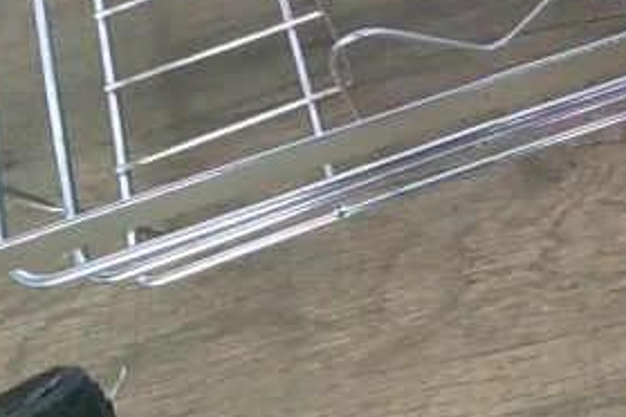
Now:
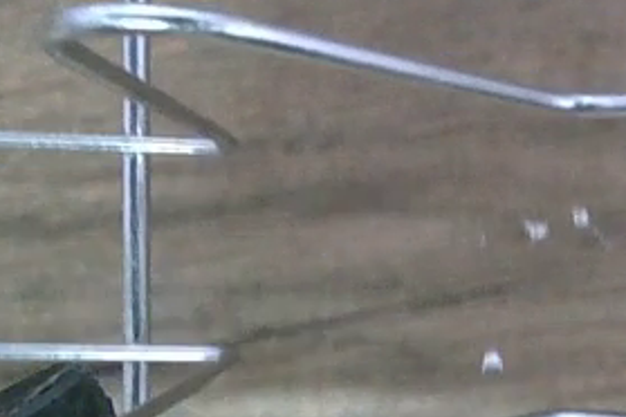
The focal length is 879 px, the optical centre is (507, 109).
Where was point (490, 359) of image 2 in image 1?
out of view
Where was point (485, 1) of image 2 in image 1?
[310, 385]
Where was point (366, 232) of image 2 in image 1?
out of view
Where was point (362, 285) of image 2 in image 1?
out of view
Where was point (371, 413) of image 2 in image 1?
out of view
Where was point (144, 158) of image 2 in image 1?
out of view
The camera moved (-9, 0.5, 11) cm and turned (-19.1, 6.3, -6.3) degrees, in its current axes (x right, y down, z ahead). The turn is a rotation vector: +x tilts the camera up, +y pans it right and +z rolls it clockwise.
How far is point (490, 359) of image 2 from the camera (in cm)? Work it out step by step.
Same point in image 1: out of view, so can't triangulate
Estimated depth ≈ 15.5 cm
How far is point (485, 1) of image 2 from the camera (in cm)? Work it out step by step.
Same point in image 1: (310, 385)
Lens distortion: small
Corrected for the turn = (310, 385) rotated by (19.1, -6.3, 6.3) degrees = (203, 59)
Shift in x = 203 − 485 = -282 px
Pixels from centre = 203 − 507 = -304 px
Depth = (focal length × move right − pixels from centre × move ahead) ÷ shift = (879 × (-9) − (-304) × 11) ÷ (-282) = (-7911 − (-3344)) ÷ (-282) = -4567 ÷ (-282) = 16.2 cm
